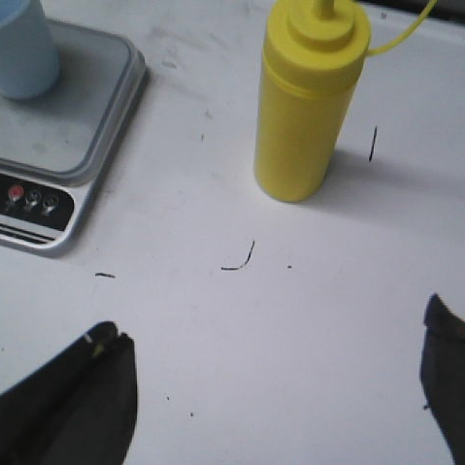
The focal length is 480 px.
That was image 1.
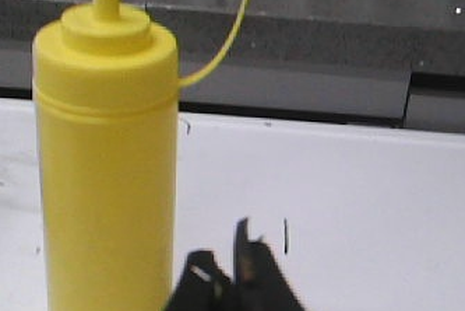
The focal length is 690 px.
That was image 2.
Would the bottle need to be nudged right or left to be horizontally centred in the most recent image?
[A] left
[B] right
B

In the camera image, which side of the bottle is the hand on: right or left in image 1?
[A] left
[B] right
A

